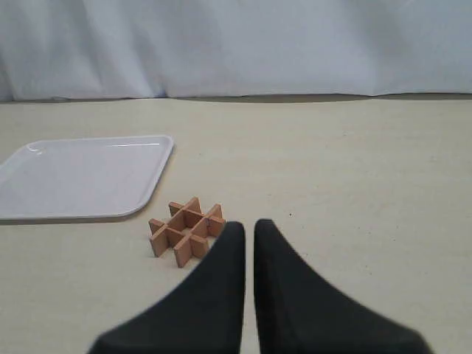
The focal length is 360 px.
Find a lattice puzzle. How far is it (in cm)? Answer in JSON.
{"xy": [189, 243], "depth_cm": 37.0}
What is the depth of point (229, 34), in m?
0.65
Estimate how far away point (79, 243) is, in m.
0.41
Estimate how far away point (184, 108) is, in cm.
71.6
